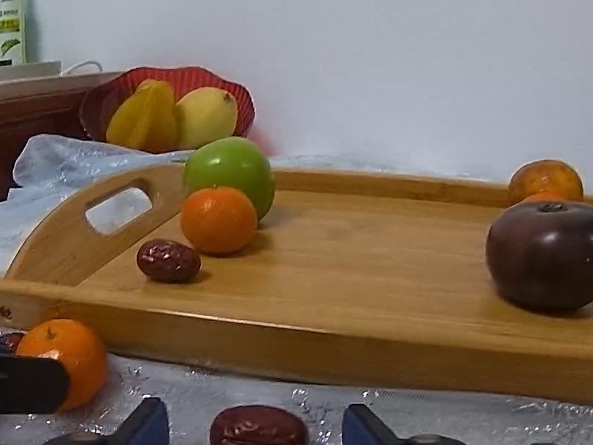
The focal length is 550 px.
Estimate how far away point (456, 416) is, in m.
0.173
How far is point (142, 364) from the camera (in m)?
0.213
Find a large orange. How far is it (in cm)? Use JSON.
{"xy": [61, 339], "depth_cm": 19.0}
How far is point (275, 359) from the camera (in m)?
0.196
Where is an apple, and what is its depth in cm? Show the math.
Position in the image: (231, 161)
Edge pixels: (190, 155), (274, 187)
Apparent size = √((274 − 190)² + (187 − 155)²) = 90 px
Real size ≈ 5.5 cm
Depth = focal length × real size ÷ apparent size = 550 × 5.5 ÷ 90 = 33.6 cm
